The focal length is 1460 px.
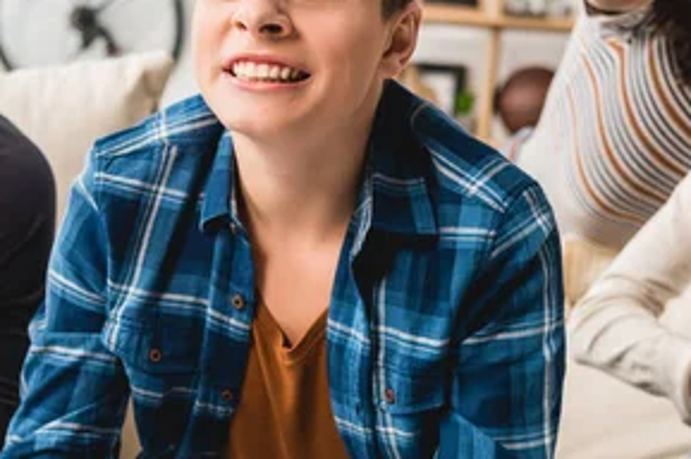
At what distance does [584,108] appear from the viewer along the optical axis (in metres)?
1.92

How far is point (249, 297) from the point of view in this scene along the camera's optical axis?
1.23 m

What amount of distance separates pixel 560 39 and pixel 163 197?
158 inches

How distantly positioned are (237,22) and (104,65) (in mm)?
968

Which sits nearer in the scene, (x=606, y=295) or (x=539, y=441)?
(x=539, y=441)

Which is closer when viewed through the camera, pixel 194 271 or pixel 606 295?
pixel 194 271

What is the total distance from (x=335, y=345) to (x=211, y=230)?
15cm

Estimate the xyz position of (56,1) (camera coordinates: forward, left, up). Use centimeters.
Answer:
(486, 97, 77)

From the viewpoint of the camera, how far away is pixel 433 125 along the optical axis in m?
1.29

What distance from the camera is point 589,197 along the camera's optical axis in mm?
1932

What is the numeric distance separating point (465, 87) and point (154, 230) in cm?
390

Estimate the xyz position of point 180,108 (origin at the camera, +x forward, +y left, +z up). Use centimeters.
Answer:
(133, 15, 11)

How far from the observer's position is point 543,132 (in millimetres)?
2084

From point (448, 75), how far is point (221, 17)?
390cm

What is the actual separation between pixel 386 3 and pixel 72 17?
377 centimetres

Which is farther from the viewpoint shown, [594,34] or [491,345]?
[594,34]

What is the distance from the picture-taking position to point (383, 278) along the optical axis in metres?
1.23

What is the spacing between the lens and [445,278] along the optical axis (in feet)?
3.98

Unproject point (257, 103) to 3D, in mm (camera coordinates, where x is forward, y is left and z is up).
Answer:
(1156, 70, 99)

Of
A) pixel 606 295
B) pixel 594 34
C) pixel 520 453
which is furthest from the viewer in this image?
pixel 594 34

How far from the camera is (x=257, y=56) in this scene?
116cm

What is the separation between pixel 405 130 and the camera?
50.8 inches

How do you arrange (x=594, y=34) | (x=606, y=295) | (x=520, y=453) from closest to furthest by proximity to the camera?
(x=520, y=453), (x=606, y=295), (x=594, y=34)
